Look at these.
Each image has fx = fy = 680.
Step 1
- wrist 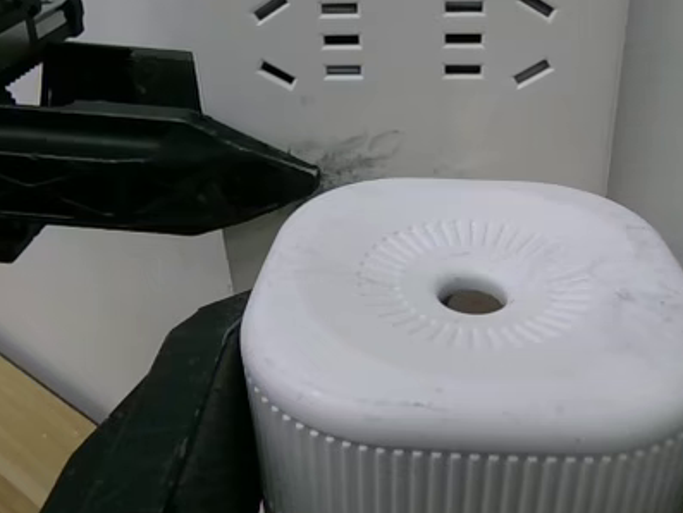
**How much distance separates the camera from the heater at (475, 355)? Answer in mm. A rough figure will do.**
70

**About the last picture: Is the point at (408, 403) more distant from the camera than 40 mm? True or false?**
True.

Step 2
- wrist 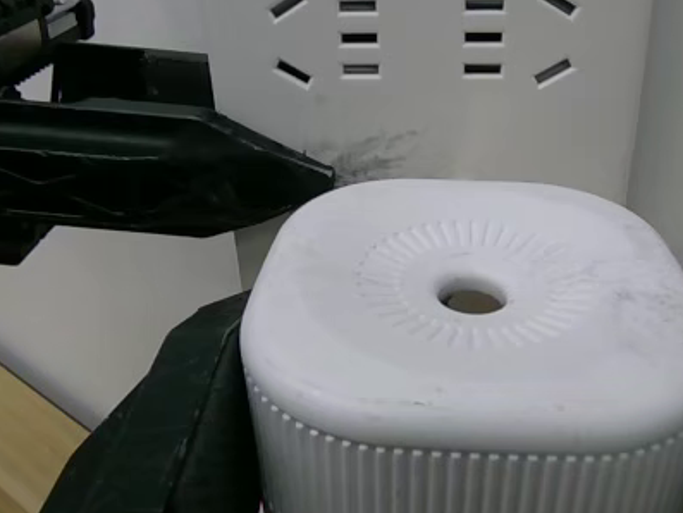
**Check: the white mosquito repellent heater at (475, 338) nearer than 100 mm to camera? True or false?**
True.

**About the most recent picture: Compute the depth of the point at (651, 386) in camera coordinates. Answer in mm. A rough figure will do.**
64

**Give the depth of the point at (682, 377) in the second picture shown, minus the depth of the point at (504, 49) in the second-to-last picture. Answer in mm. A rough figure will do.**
-57

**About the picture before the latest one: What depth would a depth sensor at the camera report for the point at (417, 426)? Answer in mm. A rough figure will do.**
64

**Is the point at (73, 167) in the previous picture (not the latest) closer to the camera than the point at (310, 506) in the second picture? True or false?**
False.

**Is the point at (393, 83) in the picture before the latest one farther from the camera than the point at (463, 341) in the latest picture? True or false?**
True.

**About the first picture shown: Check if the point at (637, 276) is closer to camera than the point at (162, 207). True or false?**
True.

